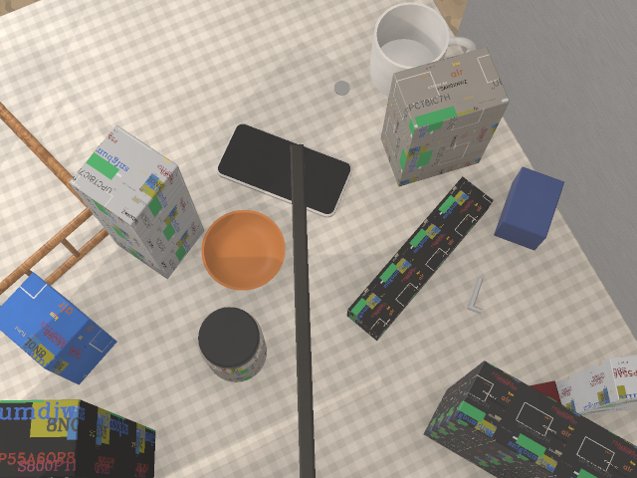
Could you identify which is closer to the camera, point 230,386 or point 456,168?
point 230,386

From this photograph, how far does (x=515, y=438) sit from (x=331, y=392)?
10.39 inches

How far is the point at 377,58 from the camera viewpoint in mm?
965

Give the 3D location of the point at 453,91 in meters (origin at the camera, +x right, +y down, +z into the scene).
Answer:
(0.135, -0.148, 0.842)

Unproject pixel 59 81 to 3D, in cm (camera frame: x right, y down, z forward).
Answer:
(-31.5, -19.2, 102.4)

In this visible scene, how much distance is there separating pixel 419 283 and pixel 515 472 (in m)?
0.22

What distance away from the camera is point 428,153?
910 mm

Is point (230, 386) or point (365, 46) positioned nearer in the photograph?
point (230, 386)

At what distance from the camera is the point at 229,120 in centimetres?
101.0

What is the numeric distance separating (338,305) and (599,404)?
11.82 inches

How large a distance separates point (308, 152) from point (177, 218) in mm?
201

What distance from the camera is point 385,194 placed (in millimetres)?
984

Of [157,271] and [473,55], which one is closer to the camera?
[473,55]

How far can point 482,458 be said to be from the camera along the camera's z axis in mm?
827

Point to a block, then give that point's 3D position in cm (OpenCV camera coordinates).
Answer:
(529, 208), at (23.1, -3.3, 92.4)

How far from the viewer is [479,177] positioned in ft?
3.25

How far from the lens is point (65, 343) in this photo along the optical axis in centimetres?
80.6

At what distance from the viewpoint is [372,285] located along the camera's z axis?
3.000 ft
